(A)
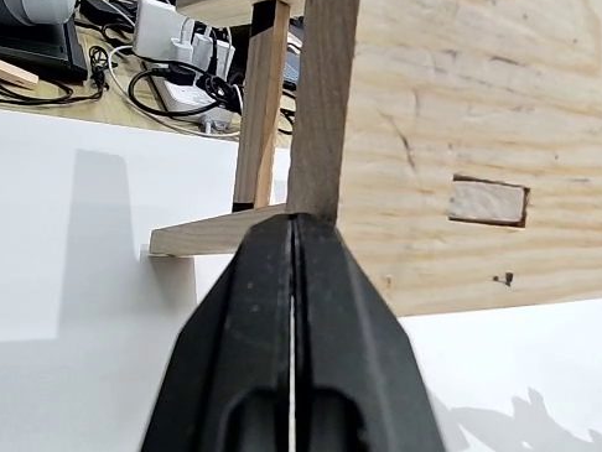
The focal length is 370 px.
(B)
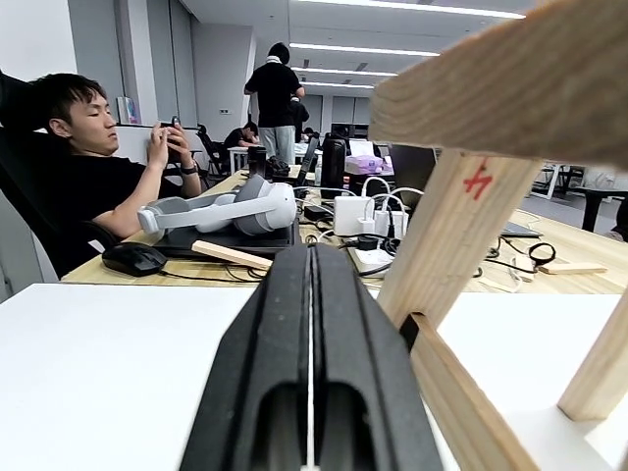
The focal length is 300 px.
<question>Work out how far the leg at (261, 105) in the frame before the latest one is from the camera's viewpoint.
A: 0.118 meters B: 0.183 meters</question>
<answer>B</answer>
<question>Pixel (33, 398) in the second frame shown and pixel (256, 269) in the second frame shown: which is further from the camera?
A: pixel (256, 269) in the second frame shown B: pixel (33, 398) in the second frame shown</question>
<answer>A</answer>
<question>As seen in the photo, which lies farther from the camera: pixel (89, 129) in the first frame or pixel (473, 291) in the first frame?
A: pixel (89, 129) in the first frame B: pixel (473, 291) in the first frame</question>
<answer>A</answer>
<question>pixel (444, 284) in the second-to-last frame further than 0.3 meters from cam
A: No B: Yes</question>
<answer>A</answer>
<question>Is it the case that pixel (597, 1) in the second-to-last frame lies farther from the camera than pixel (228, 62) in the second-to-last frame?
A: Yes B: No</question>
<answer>B</answer>
